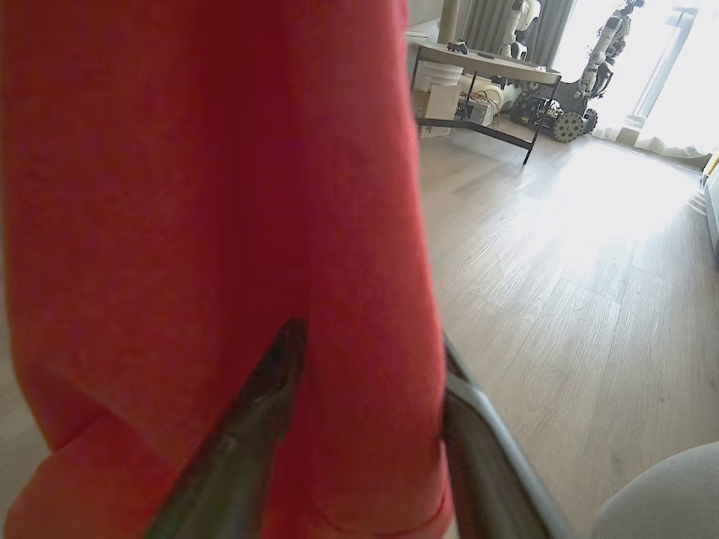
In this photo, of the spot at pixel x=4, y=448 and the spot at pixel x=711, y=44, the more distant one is the spot at pixel x=711, y=44.
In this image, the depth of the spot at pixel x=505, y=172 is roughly 2.00 m.
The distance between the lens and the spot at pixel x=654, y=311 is 1.11 m.
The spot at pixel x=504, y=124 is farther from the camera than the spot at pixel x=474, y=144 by 0.59 m.
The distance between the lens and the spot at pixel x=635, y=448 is 0.71 m.
